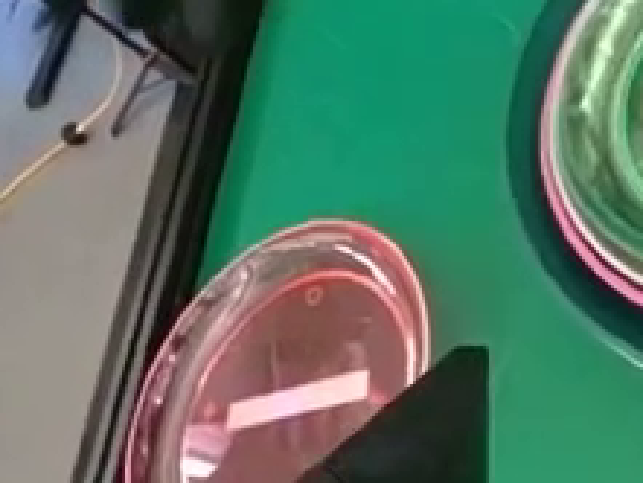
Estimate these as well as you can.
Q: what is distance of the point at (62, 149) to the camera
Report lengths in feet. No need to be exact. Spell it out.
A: Nine feet
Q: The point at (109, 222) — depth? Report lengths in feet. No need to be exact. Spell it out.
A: Eight feet
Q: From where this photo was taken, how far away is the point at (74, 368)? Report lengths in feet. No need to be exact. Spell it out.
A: Seven feet
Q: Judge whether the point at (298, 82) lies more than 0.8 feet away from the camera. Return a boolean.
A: True
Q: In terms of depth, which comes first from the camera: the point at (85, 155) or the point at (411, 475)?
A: The point at (411, 475)
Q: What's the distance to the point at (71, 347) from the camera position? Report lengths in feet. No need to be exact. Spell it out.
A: Seven feet
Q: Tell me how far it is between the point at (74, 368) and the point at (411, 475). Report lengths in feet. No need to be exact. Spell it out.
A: Seven feet
